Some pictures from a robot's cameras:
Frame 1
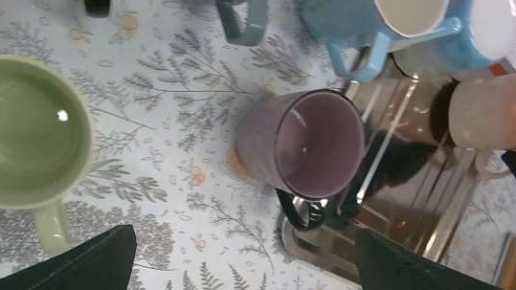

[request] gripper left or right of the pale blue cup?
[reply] Left.
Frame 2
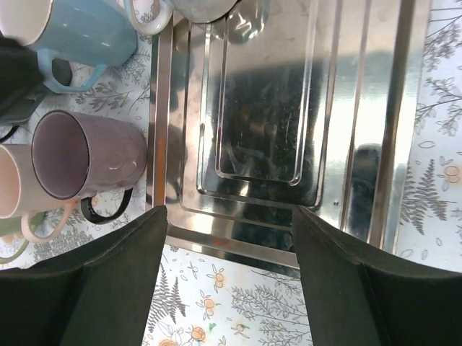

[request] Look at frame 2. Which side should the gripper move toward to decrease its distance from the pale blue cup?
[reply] Left.
